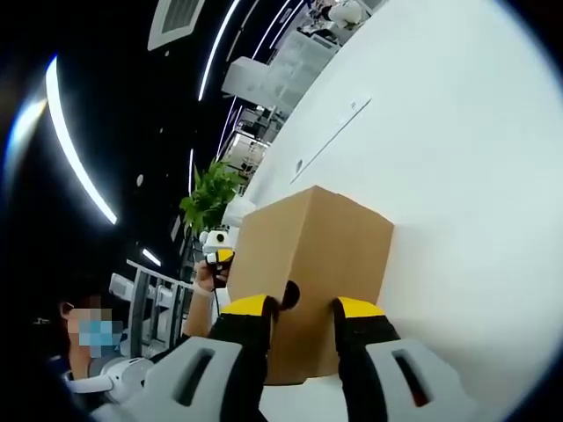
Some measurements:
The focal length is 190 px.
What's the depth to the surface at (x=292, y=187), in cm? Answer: I'd estimate 47.2 cm.
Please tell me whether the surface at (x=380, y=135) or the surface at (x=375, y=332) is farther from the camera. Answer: That's the surface at (x=380, y=135).
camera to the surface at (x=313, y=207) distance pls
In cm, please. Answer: I'd say 12.2 cm.
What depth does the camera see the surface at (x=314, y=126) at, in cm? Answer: Roughly 48.1 cm.
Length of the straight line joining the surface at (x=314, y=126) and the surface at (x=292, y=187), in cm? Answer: I'd say 19.4 cm.
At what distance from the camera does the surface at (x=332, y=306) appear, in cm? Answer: Roughly 11.6 cm from the viewpoint.
